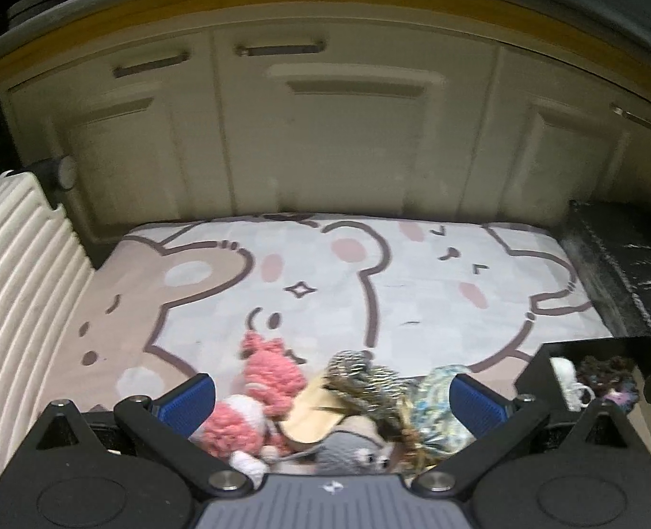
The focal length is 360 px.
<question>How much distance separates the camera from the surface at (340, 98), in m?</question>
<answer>It's roughly 0.416 m from the lens.</answer>
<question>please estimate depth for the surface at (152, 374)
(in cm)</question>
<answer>Roughly 33.7 cm from the viewpoint.</answer>
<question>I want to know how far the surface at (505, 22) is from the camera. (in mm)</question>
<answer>Its depth is about 308 mm.</answer>
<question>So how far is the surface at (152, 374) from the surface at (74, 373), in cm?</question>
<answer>Best guess: 11.8 cm.</answer>
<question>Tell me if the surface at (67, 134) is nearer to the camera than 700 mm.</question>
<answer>yes</answer>
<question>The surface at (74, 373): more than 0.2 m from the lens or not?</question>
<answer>yes</answer>
